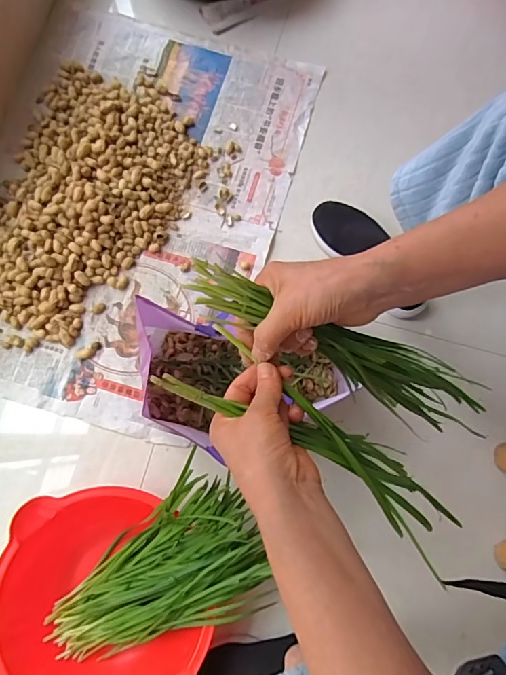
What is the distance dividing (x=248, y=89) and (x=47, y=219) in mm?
453

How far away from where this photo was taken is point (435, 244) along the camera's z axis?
31.3 centimetres

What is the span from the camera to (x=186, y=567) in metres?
0.615

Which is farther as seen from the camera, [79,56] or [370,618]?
[79,56]

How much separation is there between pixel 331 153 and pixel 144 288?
1.420 ft

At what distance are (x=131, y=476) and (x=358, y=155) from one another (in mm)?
708

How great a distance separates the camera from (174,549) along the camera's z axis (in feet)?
2.070

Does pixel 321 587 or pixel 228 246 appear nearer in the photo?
pixel 321 587

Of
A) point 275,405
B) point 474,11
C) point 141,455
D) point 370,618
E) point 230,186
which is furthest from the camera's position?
point 474,11

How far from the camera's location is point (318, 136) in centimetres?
87.6

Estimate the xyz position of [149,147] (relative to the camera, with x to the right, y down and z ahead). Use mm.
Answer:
(-188, -344, 836)

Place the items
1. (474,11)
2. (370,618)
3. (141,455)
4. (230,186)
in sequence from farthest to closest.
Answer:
(474,11) > (230,186) > (141,455) > (370,618)

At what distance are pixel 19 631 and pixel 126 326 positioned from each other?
18.11 inches

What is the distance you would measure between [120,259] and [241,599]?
0.556 m

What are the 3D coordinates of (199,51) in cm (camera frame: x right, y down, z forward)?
(-10.5, -55.6, 89.7)

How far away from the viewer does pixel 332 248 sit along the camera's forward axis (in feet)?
2.577

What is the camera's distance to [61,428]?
74.0cm

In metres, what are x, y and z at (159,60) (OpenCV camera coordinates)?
(-0.183, -0.539, 0.899)

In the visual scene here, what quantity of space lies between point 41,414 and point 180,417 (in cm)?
23.7

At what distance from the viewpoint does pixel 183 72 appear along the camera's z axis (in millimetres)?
890

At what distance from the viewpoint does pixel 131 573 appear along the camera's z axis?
64.2 cm

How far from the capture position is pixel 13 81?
2.757 ft

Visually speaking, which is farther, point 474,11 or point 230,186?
point 474,11
